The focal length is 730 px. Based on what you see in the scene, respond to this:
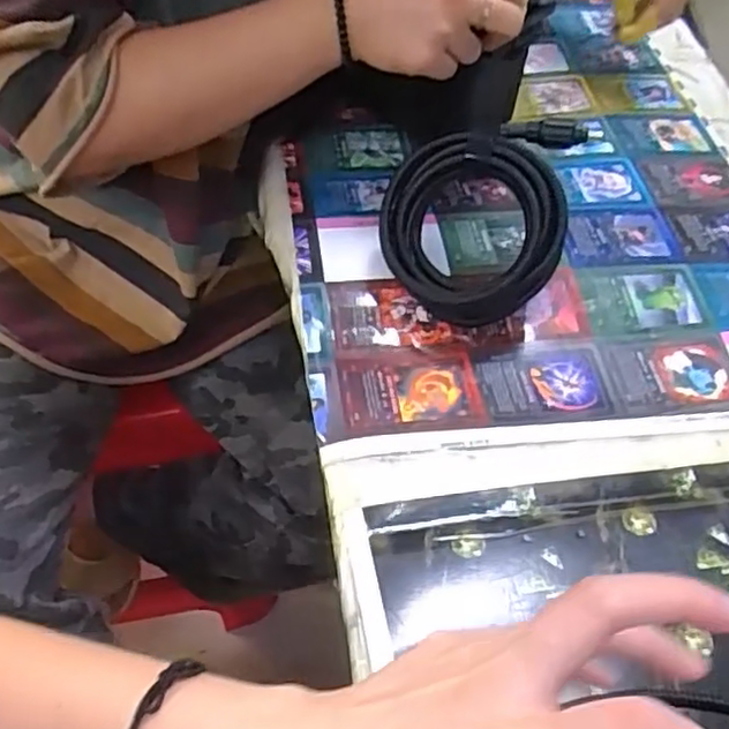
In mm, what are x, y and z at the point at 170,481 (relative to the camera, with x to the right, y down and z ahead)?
(-199, 122, 739)

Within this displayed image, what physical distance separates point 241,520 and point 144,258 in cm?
26.2

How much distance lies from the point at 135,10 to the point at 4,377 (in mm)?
284

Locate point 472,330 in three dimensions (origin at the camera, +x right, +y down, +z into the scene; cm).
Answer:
(7.3, -2.1, 50.3)

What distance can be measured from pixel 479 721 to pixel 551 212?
0.33 metres

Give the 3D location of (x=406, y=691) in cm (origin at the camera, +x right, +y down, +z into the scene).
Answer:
(1.4, 10.8, 23.2)

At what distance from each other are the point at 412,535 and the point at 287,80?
0.31 m

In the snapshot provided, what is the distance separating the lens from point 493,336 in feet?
1.65

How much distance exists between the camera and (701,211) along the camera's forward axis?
1.952 feet

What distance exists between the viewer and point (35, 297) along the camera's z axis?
614 millimetres

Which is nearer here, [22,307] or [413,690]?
[413,690]

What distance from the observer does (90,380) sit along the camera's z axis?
63.0cm

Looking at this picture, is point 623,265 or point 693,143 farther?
point 693,143

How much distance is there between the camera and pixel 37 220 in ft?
2.07

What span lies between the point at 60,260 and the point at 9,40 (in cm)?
21.6

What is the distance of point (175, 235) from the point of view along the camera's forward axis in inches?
24.54

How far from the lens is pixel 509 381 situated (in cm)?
48.1

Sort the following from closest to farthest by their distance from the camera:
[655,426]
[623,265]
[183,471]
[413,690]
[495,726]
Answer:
1. [495,726]
2. [413,690]
3. [655,426]
4. [623,265]
5. [183,471]

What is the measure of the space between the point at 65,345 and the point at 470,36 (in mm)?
380

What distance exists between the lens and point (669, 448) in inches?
17.91

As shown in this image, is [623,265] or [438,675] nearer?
[438,675]

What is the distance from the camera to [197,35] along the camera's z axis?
1.587 ft

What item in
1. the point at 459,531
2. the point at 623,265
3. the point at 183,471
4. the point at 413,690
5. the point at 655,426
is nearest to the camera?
the point at 413,690
